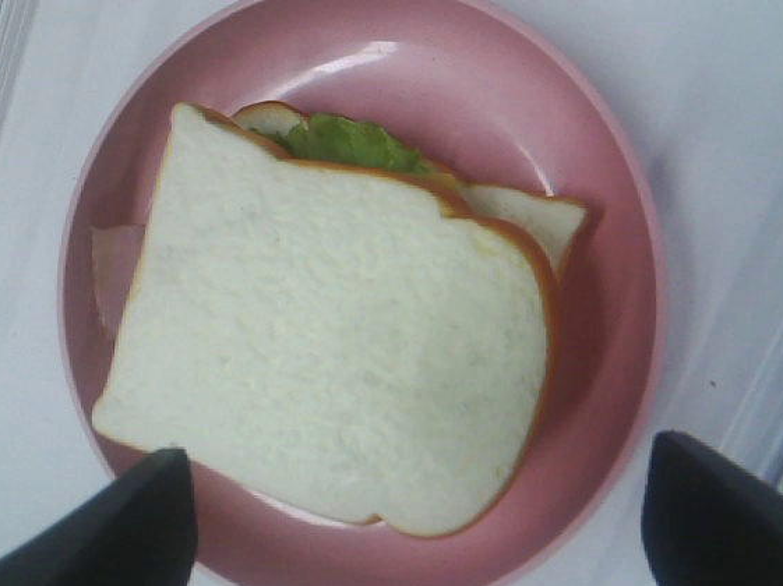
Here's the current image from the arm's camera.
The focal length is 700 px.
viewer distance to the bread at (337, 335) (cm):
19.9
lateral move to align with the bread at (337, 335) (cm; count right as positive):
-1.9
